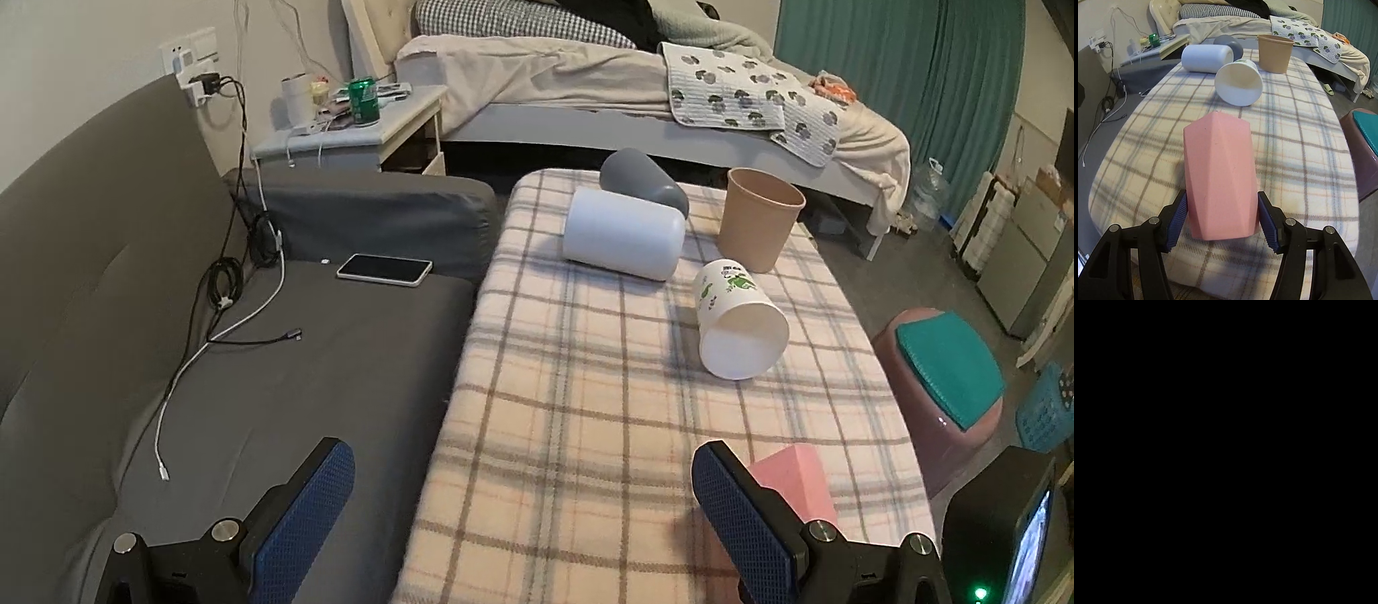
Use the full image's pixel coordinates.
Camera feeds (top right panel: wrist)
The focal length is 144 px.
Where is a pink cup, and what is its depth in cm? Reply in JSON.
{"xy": [1220, 177], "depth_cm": 9.8}
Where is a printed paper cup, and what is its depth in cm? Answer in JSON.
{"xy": [1239, 84], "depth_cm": 19.1}
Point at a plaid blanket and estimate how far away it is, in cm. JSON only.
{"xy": [1292, 149], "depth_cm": 17.2}
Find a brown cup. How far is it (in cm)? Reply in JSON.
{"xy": [1275, 53], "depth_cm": 24.3}
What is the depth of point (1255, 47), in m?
0.94
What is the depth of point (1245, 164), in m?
0.11
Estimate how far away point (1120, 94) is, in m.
0.64
